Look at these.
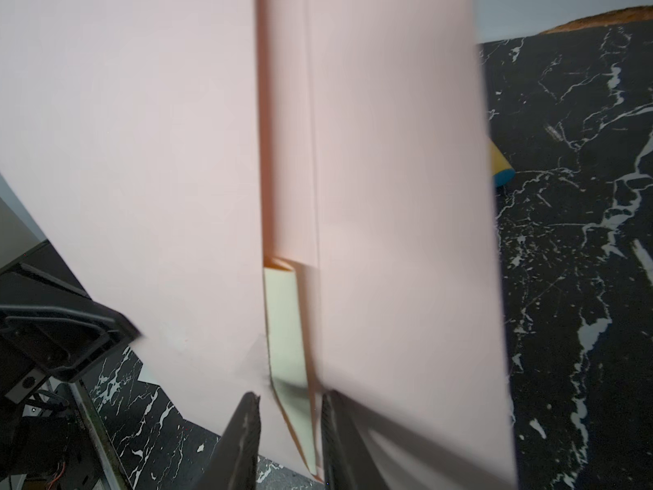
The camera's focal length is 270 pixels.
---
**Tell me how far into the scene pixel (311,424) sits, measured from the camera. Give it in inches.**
3.9

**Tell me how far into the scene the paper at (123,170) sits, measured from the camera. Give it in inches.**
2.6

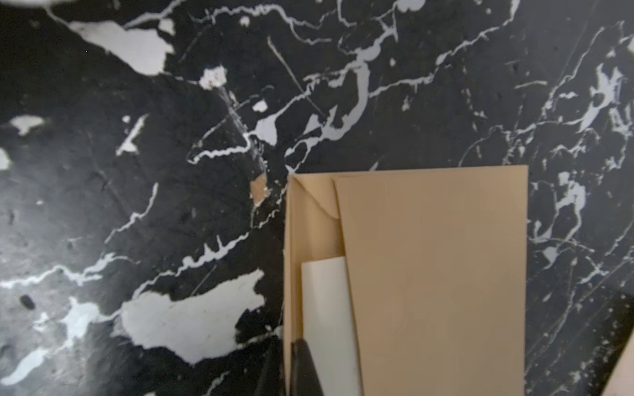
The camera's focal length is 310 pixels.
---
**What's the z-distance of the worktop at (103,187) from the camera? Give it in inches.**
3.1

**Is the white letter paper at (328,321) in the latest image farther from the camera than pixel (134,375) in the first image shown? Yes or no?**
No

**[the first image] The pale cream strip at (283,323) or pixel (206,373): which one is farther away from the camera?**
pixel (206,373)

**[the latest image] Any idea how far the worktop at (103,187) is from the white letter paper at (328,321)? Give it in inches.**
3.2

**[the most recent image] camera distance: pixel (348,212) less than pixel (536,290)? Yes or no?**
Yes

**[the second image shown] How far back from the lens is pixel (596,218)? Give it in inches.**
6.9

